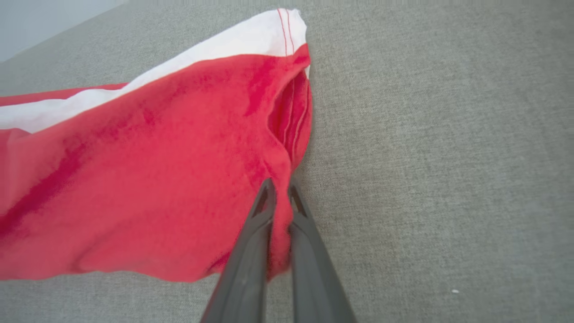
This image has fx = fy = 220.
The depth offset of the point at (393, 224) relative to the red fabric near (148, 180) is -1.4 inches.
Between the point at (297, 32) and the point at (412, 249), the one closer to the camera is the point at (412, 249).
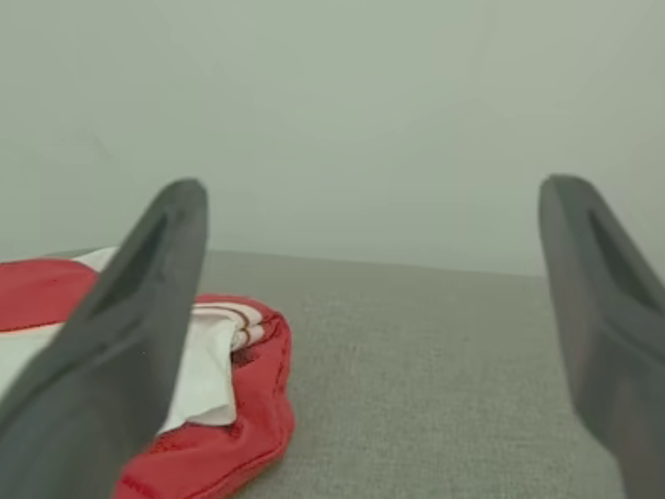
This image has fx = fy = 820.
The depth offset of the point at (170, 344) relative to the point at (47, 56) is -22.7 inches.
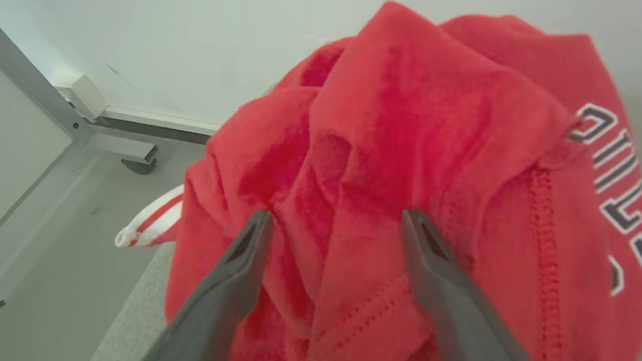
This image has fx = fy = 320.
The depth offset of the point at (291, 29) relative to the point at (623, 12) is 4.9 inches.
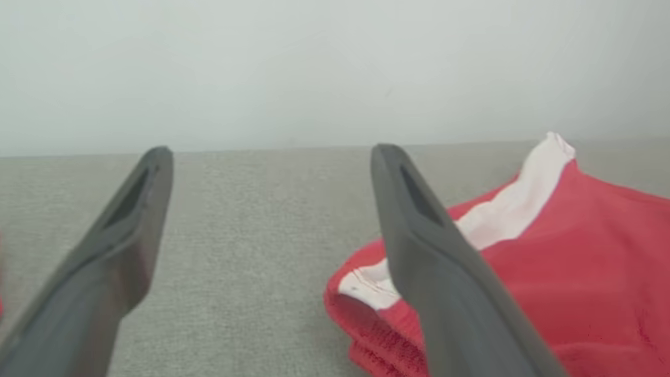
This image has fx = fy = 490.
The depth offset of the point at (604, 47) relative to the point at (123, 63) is 6.6 inches.
